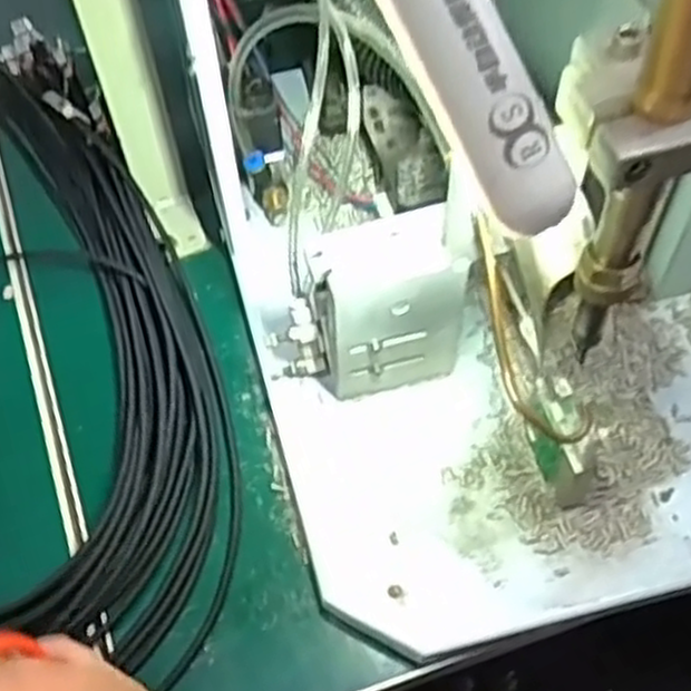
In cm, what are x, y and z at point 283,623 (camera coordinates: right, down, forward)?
(-2.8, 12.6, 37.8)

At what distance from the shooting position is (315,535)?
39.3cm

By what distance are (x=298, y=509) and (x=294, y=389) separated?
65 millimetres

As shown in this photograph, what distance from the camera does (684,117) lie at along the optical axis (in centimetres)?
24.2

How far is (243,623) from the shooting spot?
380 mm

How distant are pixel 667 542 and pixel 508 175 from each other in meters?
0.231

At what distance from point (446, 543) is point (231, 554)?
10.2 cm

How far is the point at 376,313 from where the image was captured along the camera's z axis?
0.384m

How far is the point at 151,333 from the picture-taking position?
0.459 metres

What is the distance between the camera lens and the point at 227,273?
49.6 centimetres

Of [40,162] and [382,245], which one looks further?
[40,162]

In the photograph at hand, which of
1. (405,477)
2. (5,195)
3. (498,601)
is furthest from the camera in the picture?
(5,195)

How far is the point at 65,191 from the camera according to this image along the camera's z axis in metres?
0.537

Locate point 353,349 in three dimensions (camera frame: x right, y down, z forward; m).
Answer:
(0.004, 0.003, 0.402)

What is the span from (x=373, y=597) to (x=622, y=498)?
0.124 m

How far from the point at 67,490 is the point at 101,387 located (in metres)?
0.060

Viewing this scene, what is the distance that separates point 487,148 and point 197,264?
304 mm

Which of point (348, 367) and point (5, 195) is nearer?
point (348, 367)

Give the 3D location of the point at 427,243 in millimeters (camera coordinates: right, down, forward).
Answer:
(34, -42, 369)

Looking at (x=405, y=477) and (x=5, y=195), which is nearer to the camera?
(x=405, y=477)

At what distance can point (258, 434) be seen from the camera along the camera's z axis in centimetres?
44.0

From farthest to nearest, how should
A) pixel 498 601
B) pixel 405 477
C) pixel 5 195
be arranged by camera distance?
pixel 5 195
pixel 405 477
pixel 498 601

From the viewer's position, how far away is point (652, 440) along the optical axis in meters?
0.415
